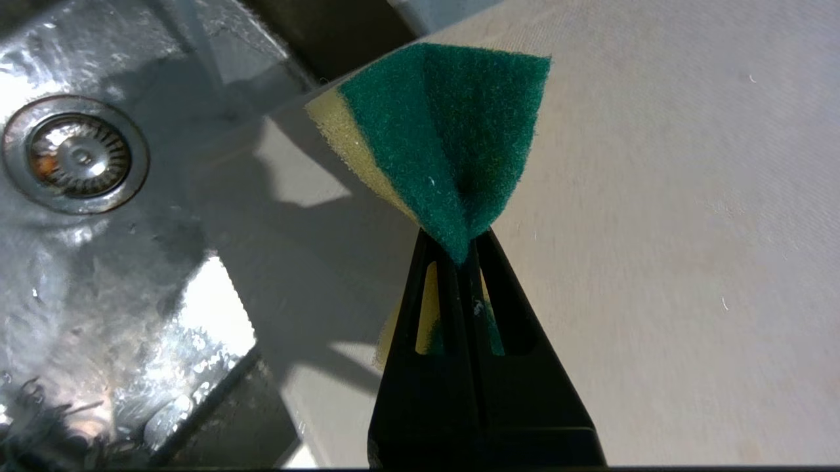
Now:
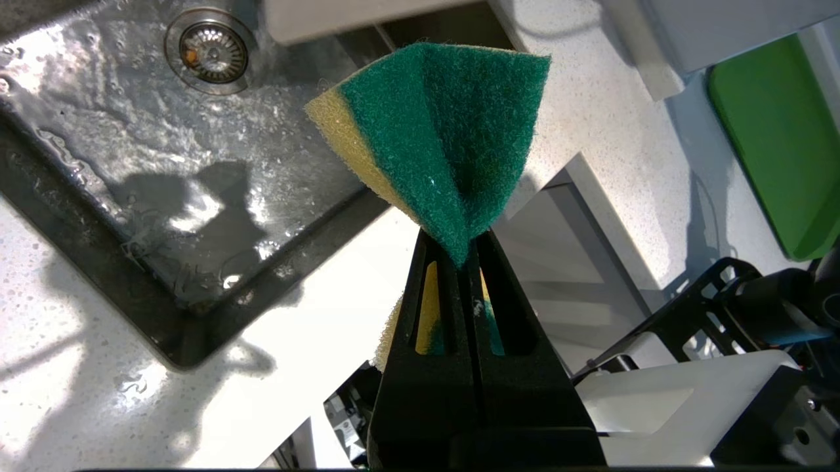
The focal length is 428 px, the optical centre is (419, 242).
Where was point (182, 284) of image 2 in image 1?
[94, 464]
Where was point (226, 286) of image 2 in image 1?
[151, 451]
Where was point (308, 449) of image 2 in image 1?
out of view
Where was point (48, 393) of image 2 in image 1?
out of view
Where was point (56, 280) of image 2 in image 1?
out of view
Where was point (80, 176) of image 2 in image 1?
out of view
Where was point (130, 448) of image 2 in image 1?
out of view
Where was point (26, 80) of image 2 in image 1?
out of view
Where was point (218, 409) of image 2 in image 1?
out of view
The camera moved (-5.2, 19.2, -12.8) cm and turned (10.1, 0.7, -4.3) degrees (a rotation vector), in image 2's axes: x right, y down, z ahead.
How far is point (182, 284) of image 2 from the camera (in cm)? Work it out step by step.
Same point in image 1: (94, 464)
Lens distortion: small
Corrected for the turn = (94, 464) rotated by (-10.1, -0.7, 4.3) degrees = (27, 544)
Disparity in y = 544 - 284 = 260 px
Pixels from centre = 544 - 242 = 302 px
Depth = (focal length * move down - pixels from centre * move ahead) / disparity = (428 * 19.2 - 302 * (-12.8)) / 260 = (8217.6 - (-3865.6)) / 260 = 12083.2 / 260 = 46.5 cm
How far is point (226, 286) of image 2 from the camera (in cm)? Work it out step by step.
Same point in image 1: (151, 451)
Lens distortion: small
Corrected for the turn = (151, 451) rotated by (-10.1, -0.7, 4.3) degrees = (94, 532)
Disparity in y = 532 - 286 = 246 px
Pixels from centre = 532 - 242 = 290 px
Depth = (focal length * move down - pixels from centre * move ahead) / disparity = (428 * 19.2 - 290 * (-12.8)) / 246 = (8217.6 - (-3712)) / 246 = 11929.6 / 246 = 48.5 cm
